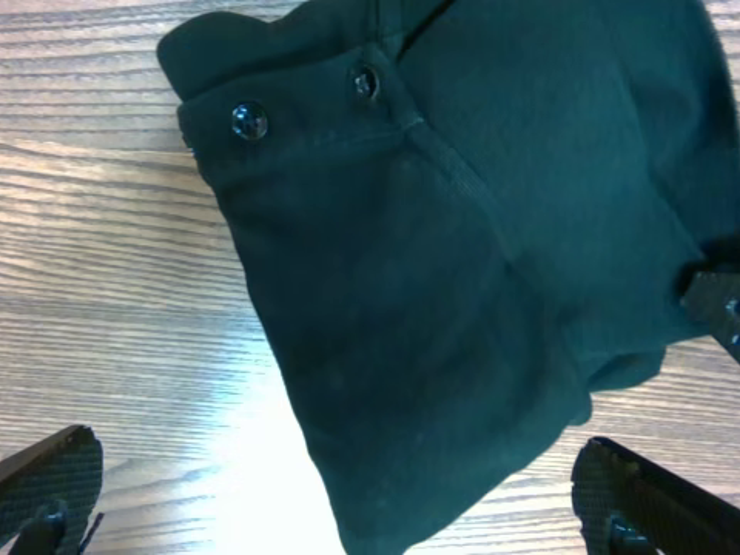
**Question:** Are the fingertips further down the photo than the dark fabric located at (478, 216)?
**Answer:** yes

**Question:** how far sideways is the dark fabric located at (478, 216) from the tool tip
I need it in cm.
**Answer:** right: 6.0

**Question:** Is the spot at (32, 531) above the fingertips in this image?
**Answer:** no

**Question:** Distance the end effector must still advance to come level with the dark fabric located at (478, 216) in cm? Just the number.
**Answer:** 13.7

